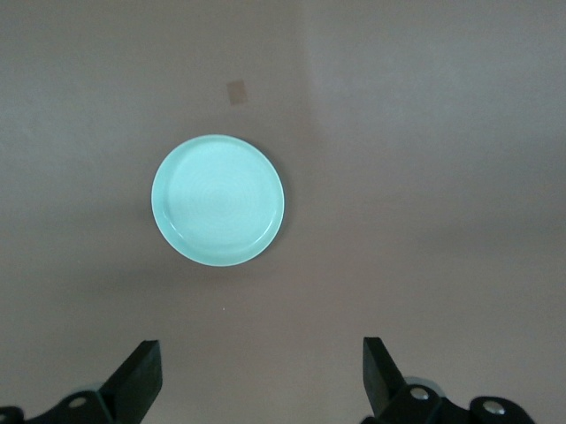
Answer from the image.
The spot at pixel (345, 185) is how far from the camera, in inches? 19.2
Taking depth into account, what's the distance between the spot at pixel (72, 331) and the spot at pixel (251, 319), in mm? 287
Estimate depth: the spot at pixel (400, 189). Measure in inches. 19.2
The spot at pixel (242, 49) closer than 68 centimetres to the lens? Yes.
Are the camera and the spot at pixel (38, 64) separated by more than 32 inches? No.
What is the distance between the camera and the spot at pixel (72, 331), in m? 0.538
